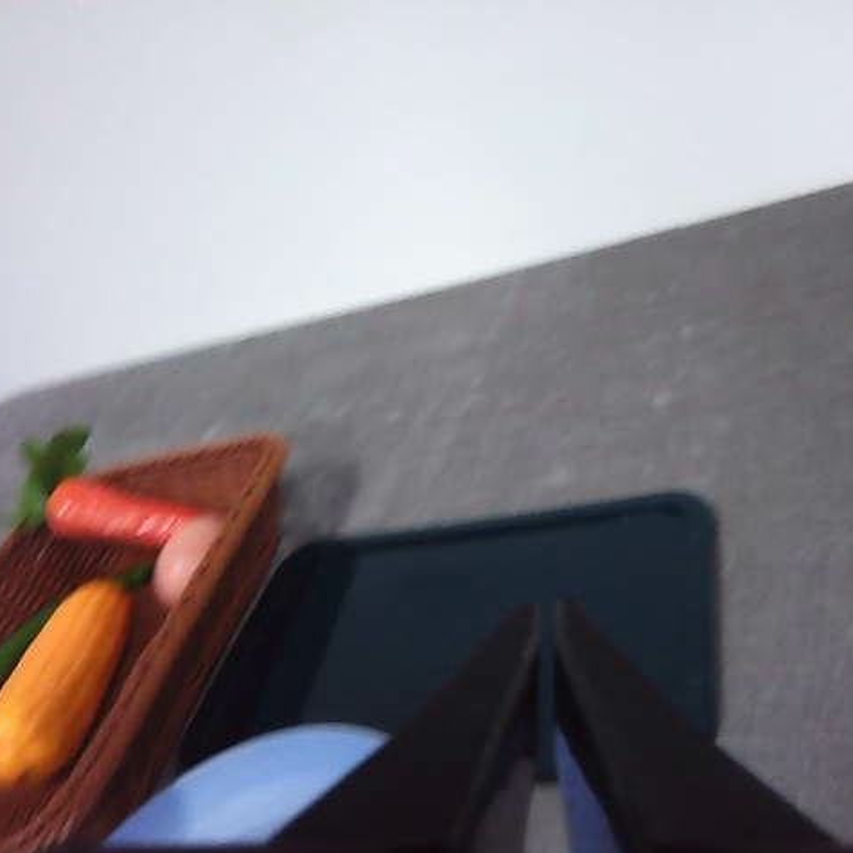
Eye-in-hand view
For the gripper to distance itself from the smooth blue plate seen at (237, 798), does it need to move left or right? Format: JSON

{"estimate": "right"}

Is the direct distance between the dark tray seen at (361, 624) and the gripper's fingertips at most 7.7 inches? Format: JSON

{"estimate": false}

Which direction on screen, down or up, brings the dark tray seen at (361, 624) to the smooth blue plate seen at (237, 798)? Format: JSON

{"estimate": "down"}

